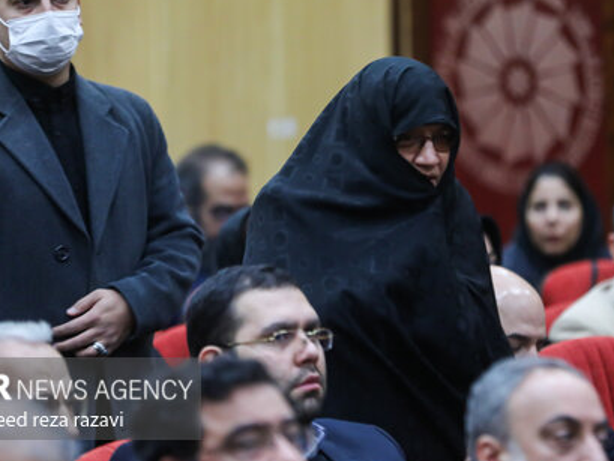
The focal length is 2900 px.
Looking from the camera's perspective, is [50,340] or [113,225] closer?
[50,340]

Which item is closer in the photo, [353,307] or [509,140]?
[353,307]

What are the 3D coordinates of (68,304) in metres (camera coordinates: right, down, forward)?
(-0.51, 0.16, 6.19)

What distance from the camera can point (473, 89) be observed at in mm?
15286

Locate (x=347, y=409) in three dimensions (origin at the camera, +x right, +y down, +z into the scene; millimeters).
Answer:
(88, 390, 6314)

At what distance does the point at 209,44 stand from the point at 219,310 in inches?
336

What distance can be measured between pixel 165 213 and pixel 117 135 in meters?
0.33

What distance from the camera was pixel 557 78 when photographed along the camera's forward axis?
49.7ft

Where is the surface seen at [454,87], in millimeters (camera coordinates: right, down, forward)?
(777, -753, 15279)

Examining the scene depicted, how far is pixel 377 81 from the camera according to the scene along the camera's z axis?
21.3 ft

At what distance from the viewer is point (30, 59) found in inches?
242

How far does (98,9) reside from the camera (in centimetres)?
1352

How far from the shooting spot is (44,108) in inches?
249

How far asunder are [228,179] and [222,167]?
70mm

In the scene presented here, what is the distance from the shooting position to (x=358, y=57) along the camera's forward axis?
14.3 metres

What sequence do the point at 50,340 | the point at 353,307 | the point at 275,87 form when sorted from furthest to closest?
the point at 275,87
the point at 353,307
the point at 50,340

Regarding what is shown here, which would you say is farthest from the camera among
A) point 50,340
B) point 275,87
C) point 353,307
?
point 275,87

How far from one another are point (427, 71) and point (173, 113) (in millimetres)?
7683

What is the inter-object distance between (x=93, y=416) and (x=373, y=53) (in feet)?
26.8

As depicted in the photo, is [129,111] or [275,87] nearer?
[129,111]

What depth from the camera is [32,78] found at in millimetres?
6289

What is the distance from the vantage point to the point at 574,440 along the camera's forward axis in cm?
452

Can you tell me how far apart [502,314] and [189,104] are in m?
7.33
